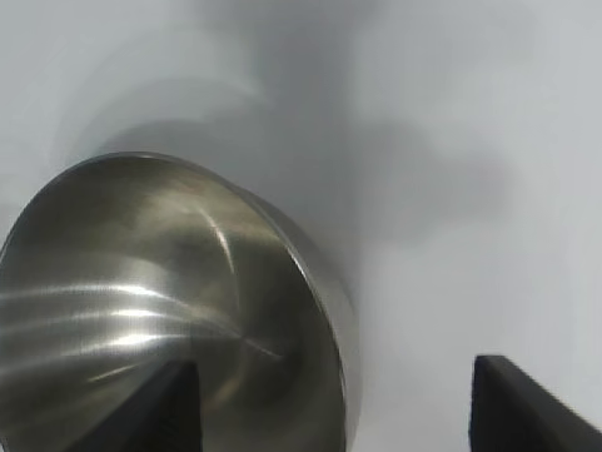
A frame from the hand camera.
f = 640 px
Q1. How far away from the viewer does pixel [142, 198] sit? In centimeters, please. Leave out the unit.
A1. 30.8

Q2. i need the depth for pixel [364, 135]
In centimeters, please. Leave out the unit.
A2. 31.4

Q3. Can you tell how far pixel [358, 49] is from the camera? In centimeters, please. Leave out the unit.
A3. 31.7

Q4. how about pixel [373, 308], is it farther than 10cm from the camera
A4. Yes

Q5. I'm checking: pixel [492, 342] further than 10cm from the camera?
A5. Yes

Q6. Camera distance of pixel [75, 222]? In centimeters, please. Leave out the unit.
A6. 29.7

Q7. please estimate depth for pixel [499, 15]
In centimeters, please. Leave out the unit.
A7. 29.2

